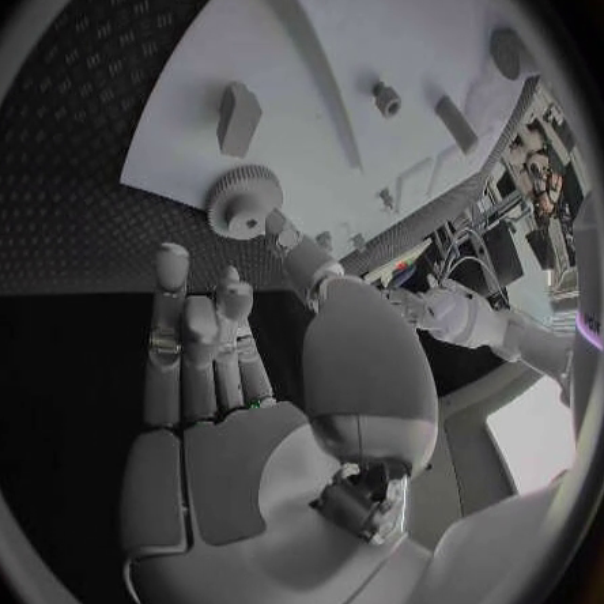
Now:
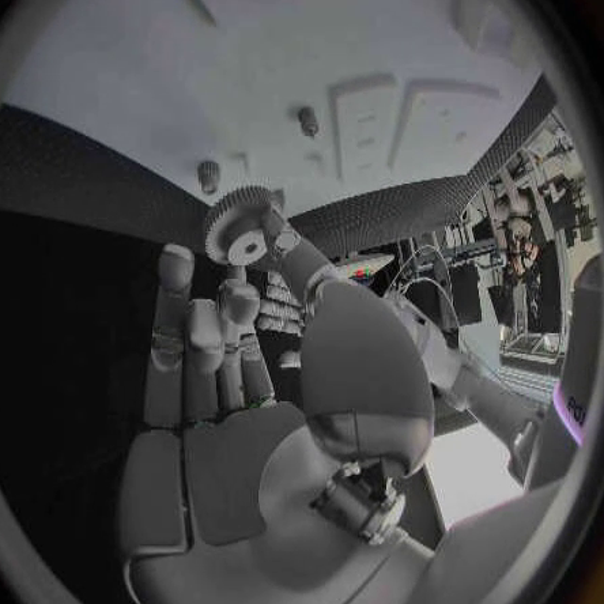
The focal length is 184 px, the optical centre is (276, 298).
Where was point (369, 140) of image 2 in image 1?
[416, 190]
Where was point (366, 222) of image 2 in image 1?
[411, 229]
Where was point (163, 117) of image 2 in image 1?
[309, 213]
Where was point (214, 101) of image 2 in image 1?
[340, 200]
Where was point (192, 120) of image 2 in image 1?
[325, 211]
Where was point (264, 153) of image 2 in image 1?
[357, 217]
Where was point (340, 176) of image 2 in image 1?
[397, 212]
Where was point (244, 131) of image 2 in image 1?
[350, 210]
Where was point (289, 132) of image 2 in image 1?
[373, 203]
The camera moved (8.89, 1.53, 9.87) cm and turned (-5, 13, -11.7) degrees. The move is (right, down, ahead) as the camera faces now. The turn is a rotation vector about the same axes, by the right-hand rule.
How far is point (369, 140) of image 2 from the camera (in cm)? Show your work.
Same point in image 1: (416, 190)
Lens distortion: too large to triangulate
Depth ~ 13.9 cm
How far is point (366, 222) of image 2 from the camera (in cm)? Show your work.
Same point in image 1: (411, 229)
Lens distortion: too large to triangulate
Depth ~ 35.9 cm
